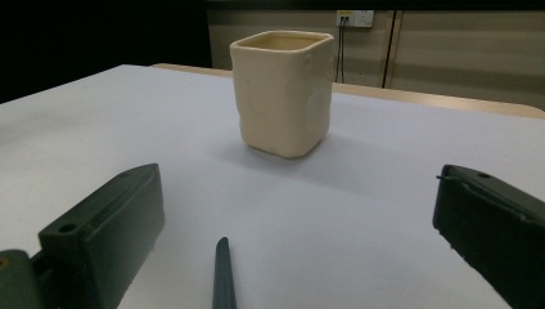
Q1. gripper aperture needed for the cup?
(A) 95 mm
(B) 193 mm
(C) 47 mm
A1. A

Q2. What's the depth to the cup?
(A) 227 mm
(B) 477 mm
A2. A

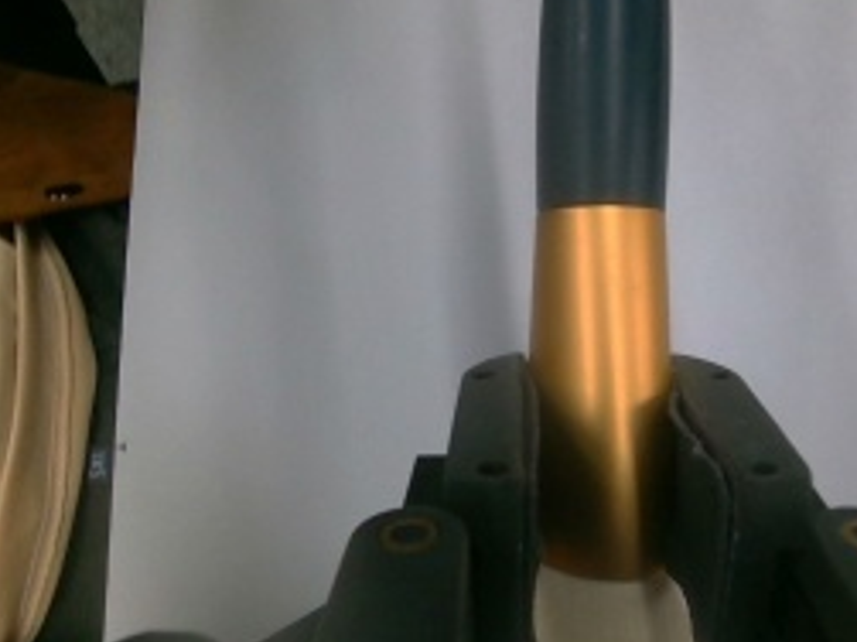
Q3. gripper aperture needed for the gold ferrule?
(A) 61 mm
(B) 127 mm
(C) 14 mm
(D) 29 mm
A3. C

Q4. What's the depth to the gold ferrule?
(A) 42 mm
(B) 79 mm
A4. B

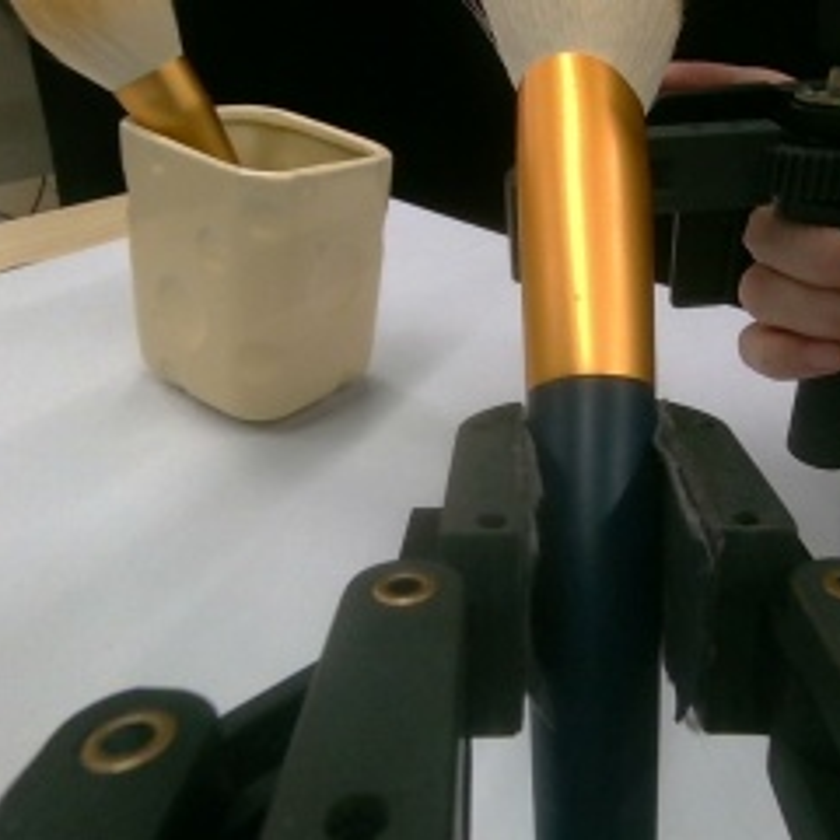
Q5. What's the depth to the makeup brush at [110, 36]?
(A) 155 mm
(B) 407 mm
(C) 251 mm
A5. C

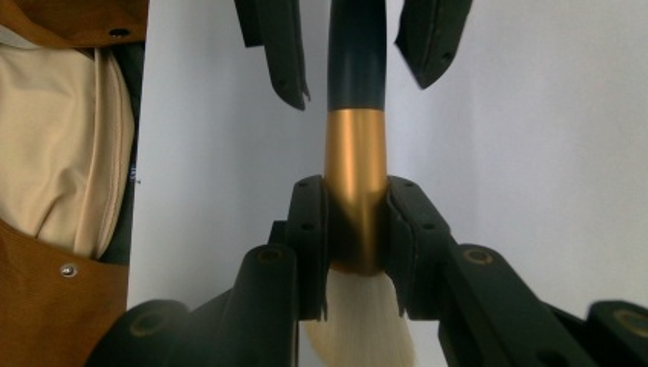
Q6. What's the depth to the makeup brush?
(A) 78 mm
(B) 46 mm
A6. A

